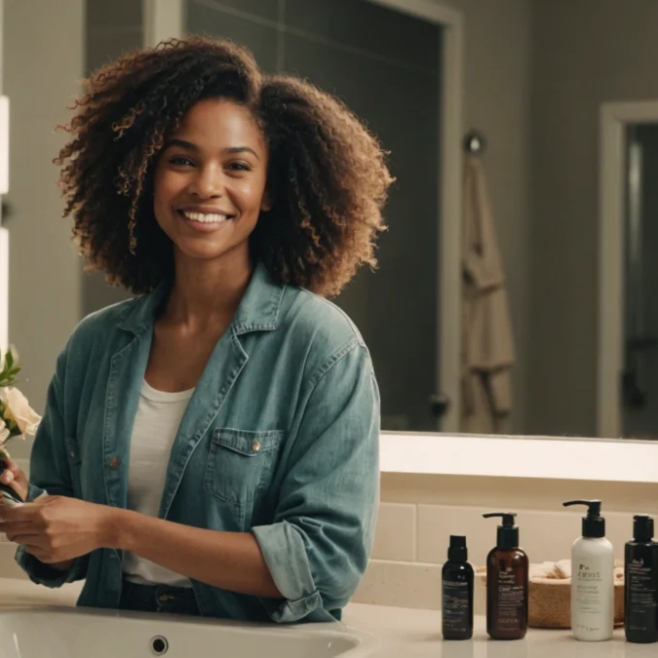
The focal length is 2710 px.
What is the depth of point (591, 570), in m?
3.486
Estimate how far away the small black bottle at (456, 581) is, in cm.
349.0
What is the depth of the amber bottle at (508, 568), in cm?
348.9
